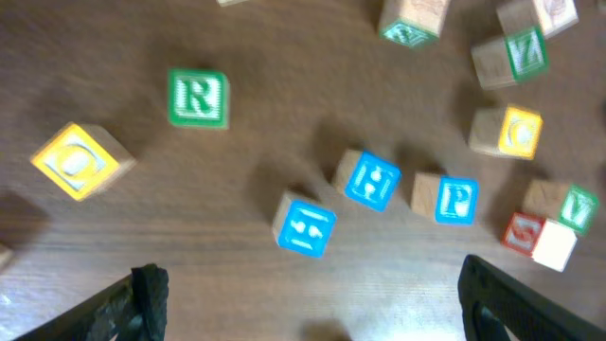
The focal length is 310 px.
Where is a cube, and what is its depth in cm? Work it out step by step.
Position in the image: (82, 159)
Edge pixels: (56, 184), (110, 135)
Size in the image = sqrt((110 - 56)^2 + (184 - 135)^2) = 73 px
Physical size: about 3.9 cm
Depth = focal length * physical size / size in the image = 310 * 3.9 / 73 = 16.6 cm
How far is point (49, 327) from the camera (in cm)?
6.0
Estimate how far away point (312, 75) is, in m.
0.21
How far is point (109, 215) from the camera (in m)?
0.20
